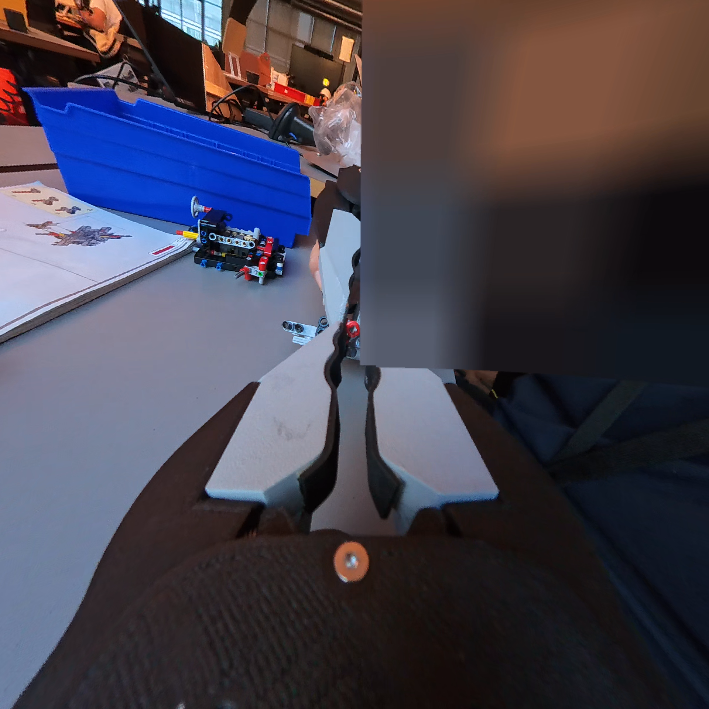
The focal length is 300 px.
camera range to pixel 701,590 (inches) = 6
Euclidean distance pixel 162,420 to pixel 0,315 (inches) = 5
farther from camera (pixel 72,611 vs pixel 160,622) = pixel 72,611
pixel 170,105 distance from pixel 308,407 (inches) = 36
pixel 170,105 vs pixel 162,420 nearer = pixel 162,420
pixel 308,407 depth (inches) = 3
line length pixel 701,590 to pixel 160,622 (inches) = 9
